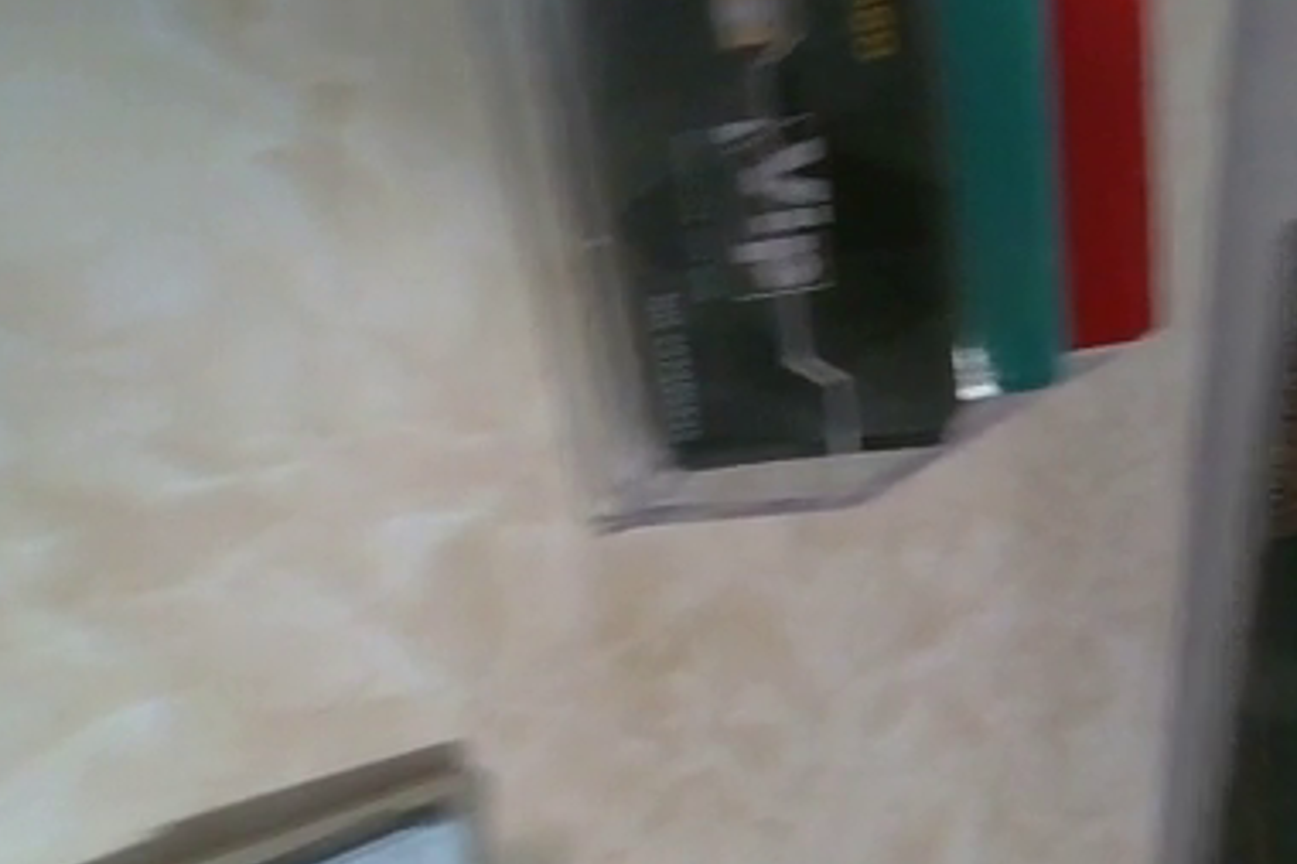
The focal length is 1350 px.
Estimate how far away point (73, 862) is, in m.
0.17
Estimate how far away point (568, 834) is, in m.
0.25
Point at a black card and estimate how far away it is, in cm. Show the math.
Pixel: (759, 83)
Endpoints: (605, 211), (941, 173)
Size in the image = sqrt((941 - 605)**2 + (211 - 173)**2) = 338 px
Actual size ~ 5.8 cm
Distance from the camera = focal length * actual size / size in the image = 1350 * 5.8 / 338 = 23.2 cm
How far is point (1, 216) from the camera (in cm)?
15.1
